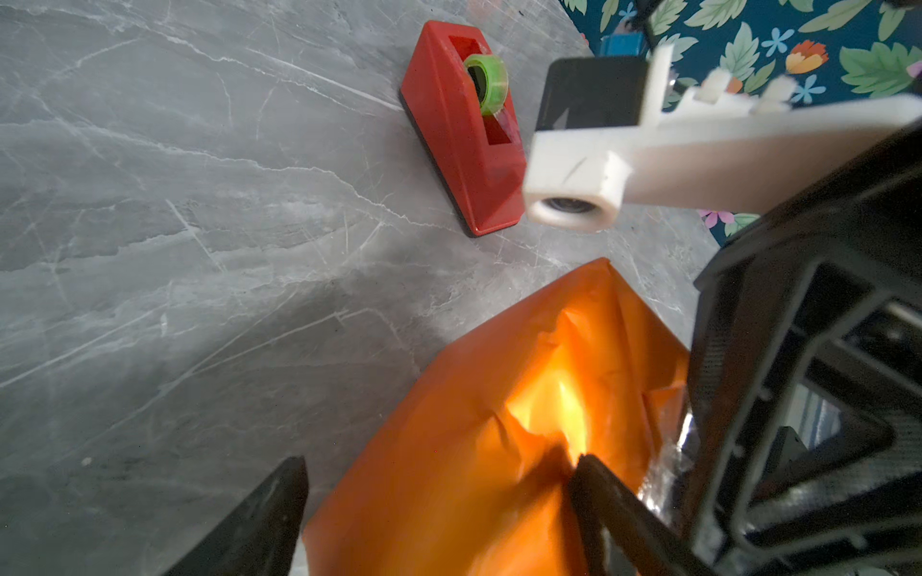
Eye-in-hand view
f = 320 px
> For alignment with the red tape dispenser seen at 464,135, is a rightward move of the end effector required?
Yes.
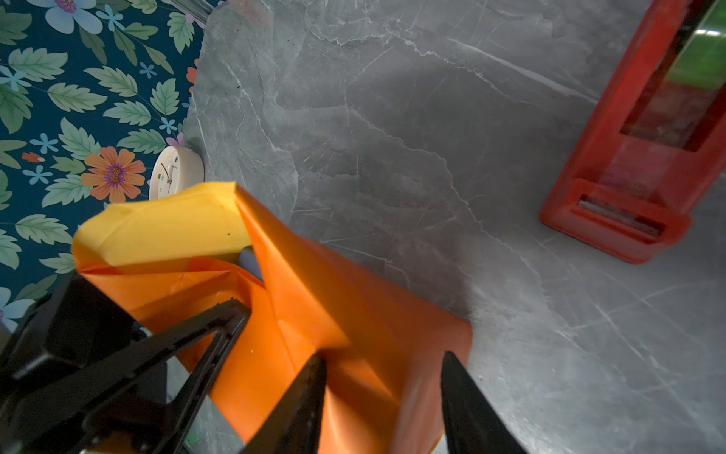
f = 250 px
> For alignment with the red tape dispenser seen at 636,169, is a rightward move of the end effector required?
Yes.
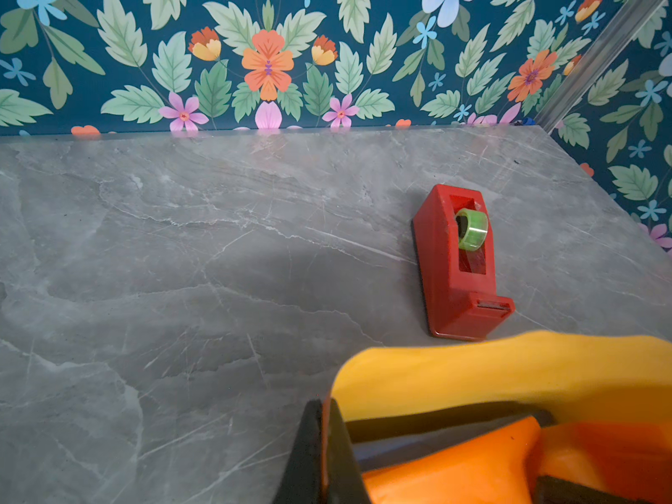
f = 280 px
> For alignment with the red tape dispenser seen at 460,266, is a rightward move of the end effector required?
Yes.
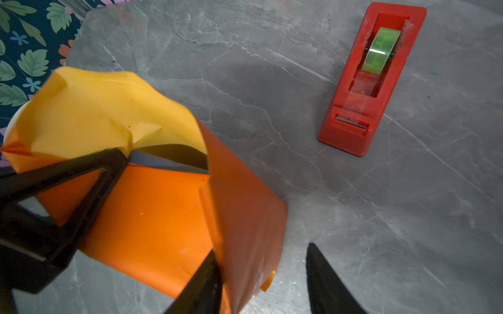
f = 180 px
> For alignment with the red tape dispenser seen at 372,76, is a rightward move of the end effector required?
Yes.
